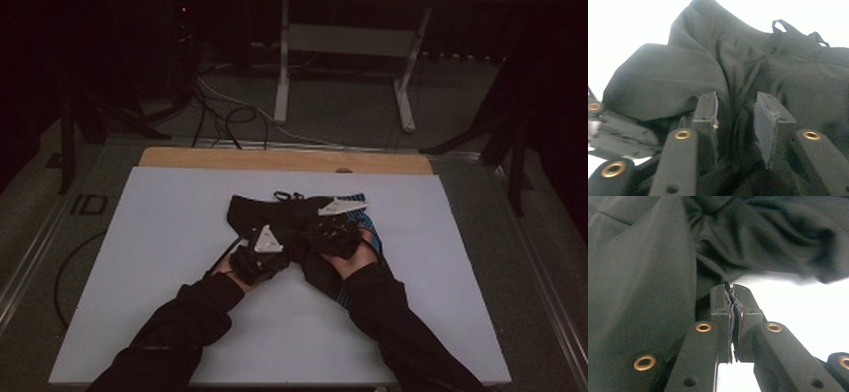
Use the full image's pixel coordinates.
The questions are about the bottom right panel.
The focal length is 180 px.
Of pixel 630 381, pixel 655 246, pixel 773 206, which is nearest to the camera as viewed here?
pixel 630 381

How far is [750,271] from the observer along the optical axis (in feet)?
0.500

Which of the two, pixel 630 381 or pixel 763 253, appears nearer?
pixel 630 381

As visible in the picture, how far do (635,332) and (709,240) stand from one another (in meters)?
0.097

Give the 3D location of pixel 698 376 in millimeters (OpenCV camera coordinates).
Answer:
(-6, 24, 51)

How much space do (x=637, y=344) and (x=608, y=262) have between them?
74 millimetres

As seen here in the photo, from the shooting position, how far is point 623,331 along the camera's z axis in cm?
9.4

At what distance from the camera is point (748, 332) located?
3.12 inches

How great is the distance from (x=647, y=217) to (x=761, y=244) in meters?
0.098

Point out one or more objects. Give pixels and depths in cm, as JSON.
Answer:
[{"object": "black cloth", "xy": [620, 297], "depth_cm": 10.4}]

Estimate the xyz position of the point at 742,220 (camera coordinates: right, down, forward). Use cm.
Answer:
(2.2, -6.8, 16.2)

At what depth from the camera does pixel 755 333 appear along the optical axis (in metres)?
0.075

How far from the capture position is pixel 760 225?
0.156m

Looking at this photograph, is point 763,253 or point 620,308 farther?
point 763,253

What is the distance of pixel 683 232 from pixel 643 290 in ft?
0.208

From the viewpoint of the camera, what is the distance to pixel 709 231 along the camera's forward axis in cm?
16.2

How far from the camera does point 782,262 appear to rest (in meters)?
0.152

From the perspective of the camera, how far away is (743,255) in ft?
0.489
